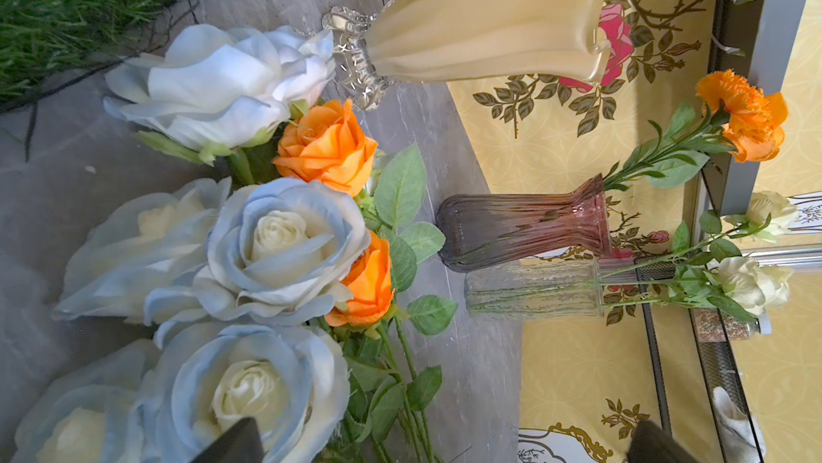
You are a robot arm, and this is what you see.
Question: Using the usual image convention with the origin at the top-left corner, which has a smaller row index: the marigold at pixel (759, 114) or the cream-amber vase at pixel (501, 13)?
Answer: the cream-amber vase

Question: Suppose someone nudged the marigold farther from the gripper. In the camera's view, would it shift right or left?
Answer: right

Question: Would you agree or disagree with calling it a mistake to say the cream-amber vase at pixel (501, 13) is right of the gripper from the camera's view?
Answer: disagree

Question: A tray lid slides in from the camera's right side. Which is hidden last: the purple vase at pixel (498, 228) or the marigold?
Answer: the purple vase

Question: If y coordinates were measured upward from the bottom edge of the photo, which of the cream-amber vase at pixel (501, 13) or the purple vase at pixel (498, 228) would have the larger y?
Answer: the cream-amber vase

Question: After rotating the image 180 degrees, would the purple vase at pixel (498, 228) be shown higher than the marigold?
Answer: yes

